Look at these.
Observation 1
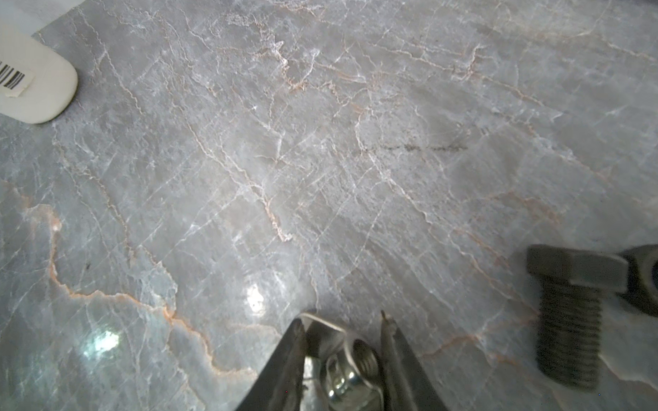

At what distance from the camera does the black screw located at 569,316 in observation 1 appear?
7.4 cm.

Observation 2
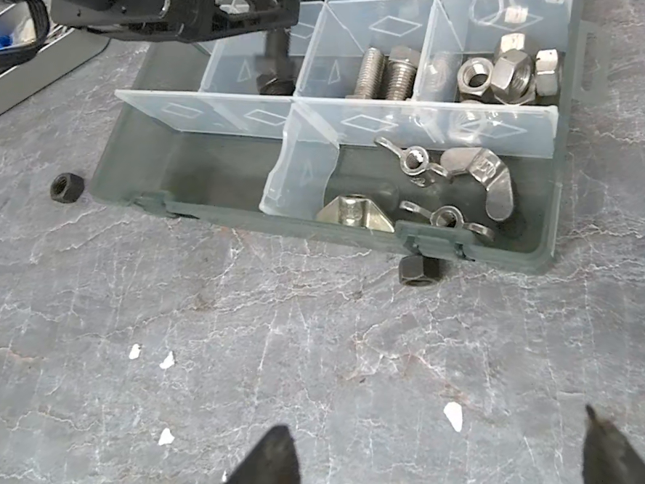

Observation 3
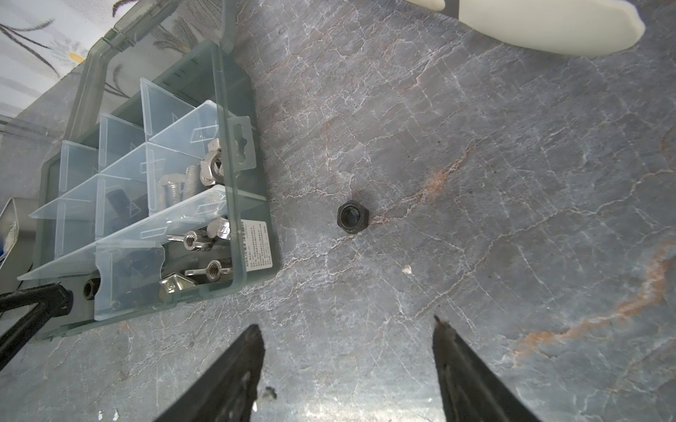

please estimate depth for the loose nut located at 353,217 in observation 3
17.9 cm.

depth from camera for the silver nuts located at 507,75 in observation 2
23.7 cm.

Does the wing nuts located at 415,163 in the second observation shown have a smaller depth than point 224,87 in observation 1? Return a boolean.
False

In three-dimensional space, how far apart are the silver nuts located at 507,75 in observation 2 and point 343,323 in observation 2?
15.9 cm.

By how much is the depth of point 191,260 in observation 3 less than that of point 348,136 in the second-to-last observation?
6.5 cm.

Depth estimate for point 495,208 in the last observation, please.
14.7 cm.

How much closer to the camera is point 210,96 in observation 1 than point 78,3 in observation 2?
8.0 cm.

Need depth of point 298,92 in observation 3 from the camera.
21.8 cm.

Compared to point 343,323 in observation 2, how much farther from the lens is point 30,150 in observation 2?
20.9 cm.

